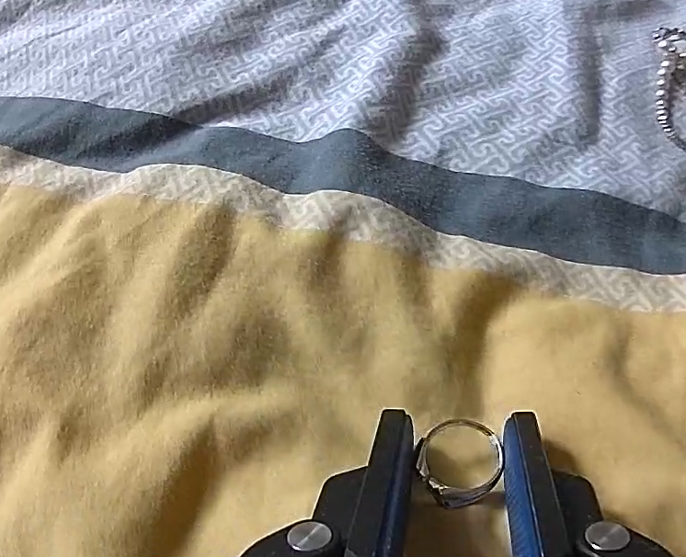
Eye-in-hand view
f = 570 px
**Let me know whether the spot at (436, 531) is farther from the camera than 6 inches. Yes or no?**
No.

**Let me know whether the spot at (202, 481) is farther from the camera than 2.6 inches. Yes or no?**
Yes.

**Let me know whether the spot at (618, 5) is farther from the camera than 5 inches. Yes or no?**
Yes.

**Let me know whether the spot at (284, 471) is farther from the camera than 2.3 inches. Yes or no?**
Yes.

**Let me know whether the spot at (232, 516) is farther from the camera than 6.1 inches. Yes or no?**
No.

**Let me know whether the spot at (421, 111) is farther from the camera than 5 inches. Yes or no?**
Yes.

